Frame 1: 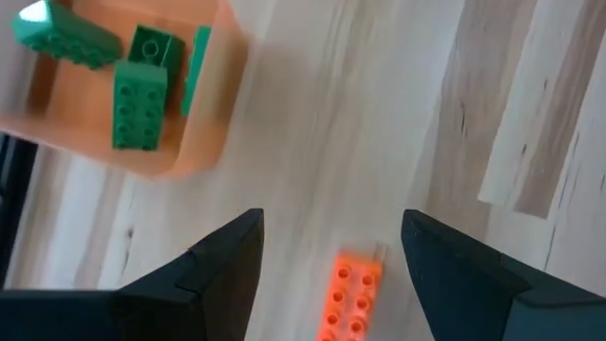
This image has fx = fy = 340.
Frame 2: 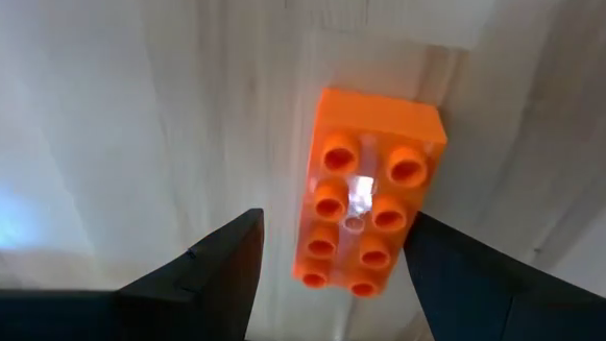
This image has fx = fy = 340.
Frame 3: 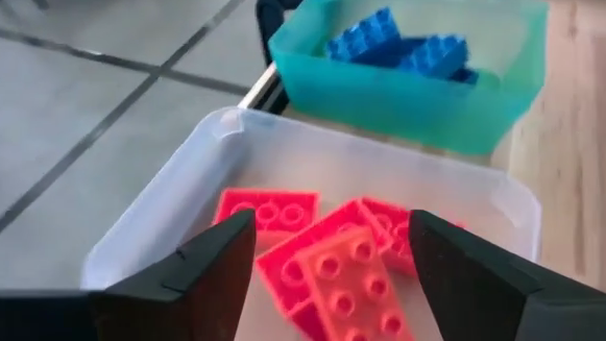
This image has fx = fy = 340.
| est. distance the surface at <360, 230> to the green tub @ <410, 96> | 11.8 cm |
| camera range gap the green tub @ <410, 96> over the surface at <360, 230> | 7.8 cm |
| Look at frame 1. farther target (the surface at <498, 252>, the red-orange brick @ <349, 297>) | the red-orange brick @ <349, 297> |
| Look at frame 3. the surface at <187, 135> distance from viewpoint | 153.8 cm |
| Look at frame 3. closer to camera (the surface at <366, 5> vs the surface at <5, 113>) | the surface at <366, 5> |
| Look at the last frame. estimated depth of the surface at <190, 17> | 221.4 cm |
